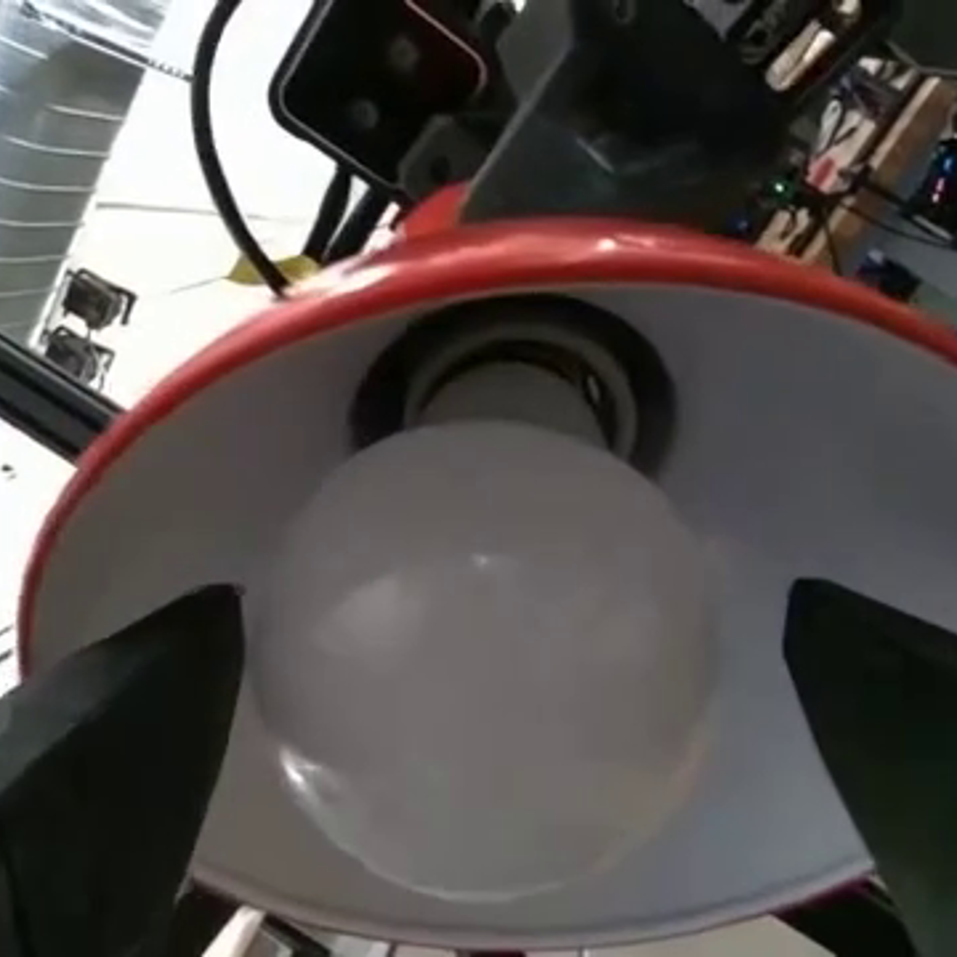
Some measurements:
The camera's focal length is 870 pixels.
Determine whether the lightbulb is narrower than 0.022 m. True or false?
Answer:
False
